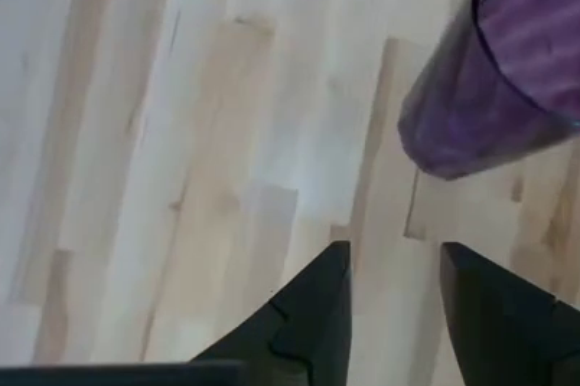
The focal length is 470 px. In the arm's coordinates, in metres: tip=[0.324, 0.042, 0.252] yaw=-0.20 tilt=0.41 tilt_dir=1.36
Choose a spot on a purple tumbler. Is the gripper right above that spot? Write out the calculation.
Purple tumbler: pixel (533, 77)
Going straight down, the gripper lands at: (373, 225)
Gap right in the image ≈ 0.080 m
Gap up in the image ≈ 0.083 m
Image right, in the arm's axes = (cos(yaw), sin(yaw)) = (cos(-0.20), sin(-0.20)) = (0.980, -0.199)
Image up, in the arm's axes = (-sin(yaw), cos(yaw)) = (0.199, 0.980)
Move = gap right × image right + gap up × image up = 0.080 × (0.980, -0.199) + 0.083 × (0.199, 0.980) = (0.095, 0.065) m
Goal = tip + move = (0.324, 0.042) + (0.095, 0.065) = (0.419, 0.107) m
Distance to move = √(0.095² + 0.065²) = 0.115 m
Lined up (within 0.02 m)? 0.115 ≥ 0.02, so no
